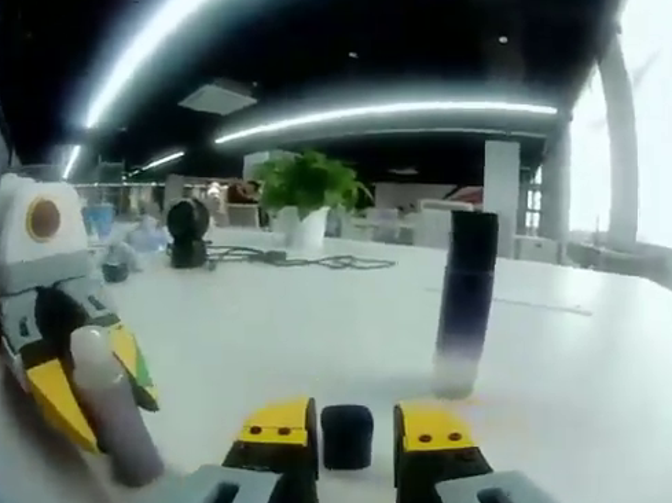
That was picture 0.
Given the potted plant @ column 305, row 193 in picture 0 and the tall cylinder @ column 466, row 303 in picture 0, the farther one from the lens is the potted plant.
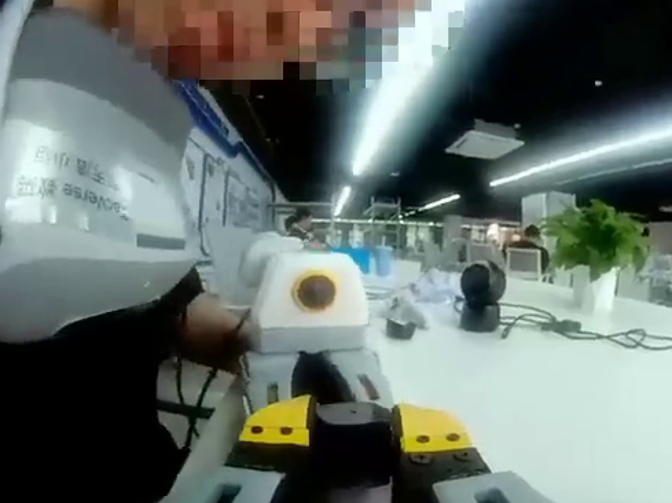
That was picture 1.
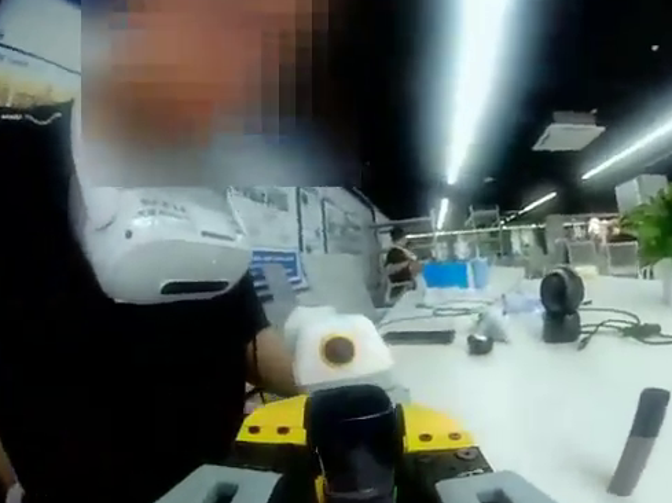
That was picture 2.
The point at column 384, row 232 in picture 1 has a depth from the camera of 5.550 m.
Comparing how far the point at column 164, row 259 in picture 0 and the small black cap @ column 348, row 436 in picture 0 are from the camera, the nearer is the small black cap @ column 348, row 436 in picture 0.
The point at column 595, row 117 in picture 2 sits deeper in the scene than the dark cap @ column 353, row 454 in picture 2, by 2.223 m.
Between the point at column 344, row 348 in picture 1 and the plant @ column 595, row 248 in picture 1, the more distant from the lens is the plant @ column 595, row 248 in picture 1.
